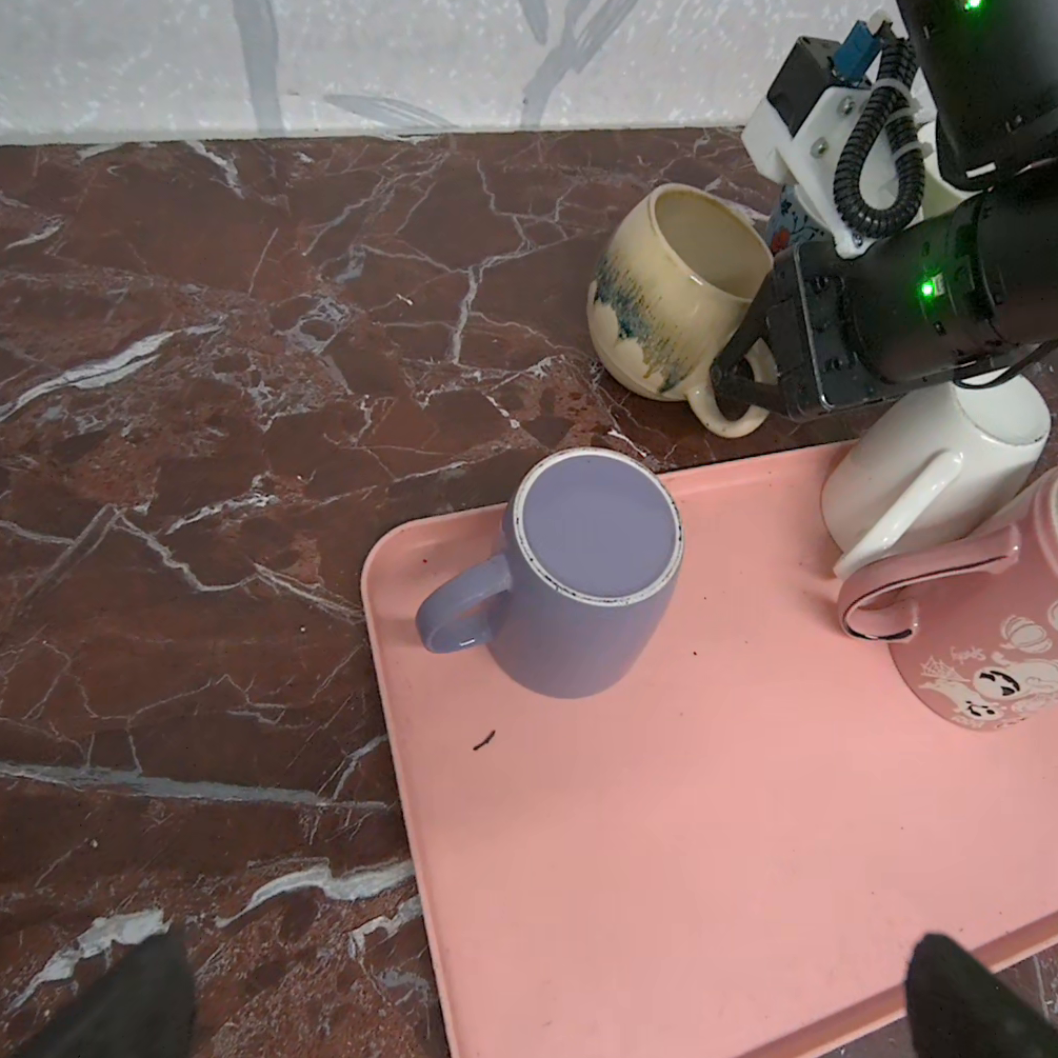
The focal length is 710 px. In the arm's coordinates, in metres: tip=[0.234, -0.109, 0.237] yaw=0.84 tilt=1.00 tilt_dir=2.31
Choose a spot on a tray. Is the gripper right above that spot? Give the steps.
Tray: pixel (699, 847)
Spot straight below the gripper: (463, 1007)
Offset right in the picture ≈ 0.106 m
Offset up in the picture ≈ 0.060 m
Picture right, in the arm's axes = (cos(yaw), sin(yaw)) = (cos(0.84), sin(0.84)) = (0.667, 0.745)
Picture up, in the arm's axes = (-sin(yaw), cos(yaw)) = (-0.745, 0.667)
Move = offset right * picture right + offset up * picture up = 0.106 * (0.667, 0.745) + 0.060 * (-0.745, 0.667) = (0.026, 0.119) m
New position = tip + move = (0.234, -0.109) + (0.026, 0.119) = (0.260, 0.010) m
Distance to move = sqrt(0.026^2 + 0.119^2) = 0.122 m
Lined up (within 0.02 m)? 0.122 >= 0.02, so no
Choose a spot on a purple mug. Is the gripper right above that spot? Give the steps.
Purple mug: pixel (565, 601)
Spot straight below the gripper: (463, 1007)
Offset right in the picture ≈ 0.028 m
Offset up in the picture ≈ 0.130 m
Picture right, in the arm's axes = (cos(yaw), sin(yaw)) = (cos(0.84), sin(0.84)) = (0.667, 0.745)
Picture up, in the arm's axes = (-sin(yaw), cos(yaw)) = (-0.745, 0.667)
Move = offset right * picture right + offset up * picture up = 0.028 * (0.667, 0.745) + 0.130 * (-0.745, 0.667) = (-0.078, 0.108) m
New position = tip + move = (0.234, -0.109) + (-0.078, 0.108) = (0.156, -0.001) m
Distance to move = sqrt((-0.078)^2 + 0.108^2) = 0.133 m
Lined up (within 0.02 m)? 0.133 >= 0.02, so no
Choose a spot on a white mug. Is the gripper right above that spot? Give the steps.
White mug: pixel (937, 465)
Spot straight below the gripper: (463, 1007)
Offset right in the picture ≈ 0.215 m
Offset up in the picture ≈ 0.214 m
Picture right, in the arm's axes = (cos(yaw), sin(yaw)) = (cos(0.84), sin(0.84)) = (0.667, 0.745)
Picture up, in the arm's axes = (-sin(yaw), cos(yaw)) = (-0.745, 0.667)
Move = offset right * picture right + offset up * picture up = 0.215 * (0.667, 0.745) + 0.214 * (-0.745, 0.667) = (-0.016, 0.303) m
New position = tip + move = (0.234, -0.109) + (-0.016, 0.303) = (0.218, 0.194) m
Distance to move = sqrt((-0.016)^2 + 0.303^2) = 0.303 m
Lined up (within 0.02 m)? 0.303 >= 0.02, so no
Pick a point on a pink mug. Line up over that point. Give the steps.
Pink mug: pixel (1029, 611)
Spot straight below the gripper: (463, 1007)
Offset right in the picture ≈ 0.232 m
Offset up in the picture ≈ 0.138 m
Picture right, in the arm's axes = (cos(yaw), sin(yaw)) = (cos(0.84), sin(0.84)) = (0.667, 0.745)
Picture up, in the arm's axes = (-sin(yaw), cos(yaw)) = (-0.745, 0.667)
Move = offset right * picture right + offset up * picture up = 0.232 * (0.667, 0.745) + 0.138 * (-0.745, 0.667) = (0.052, 0.265) m
New position = tip + move = (0.234, -0.109) + (0.052, 0.265) = (0.286, 0.156) m
Distance to move = sqrt(0.052^2 + 0.265^2) = 0.270 m
Lined up already (within 0.02 m)? 0.270 >= 0.02, so no
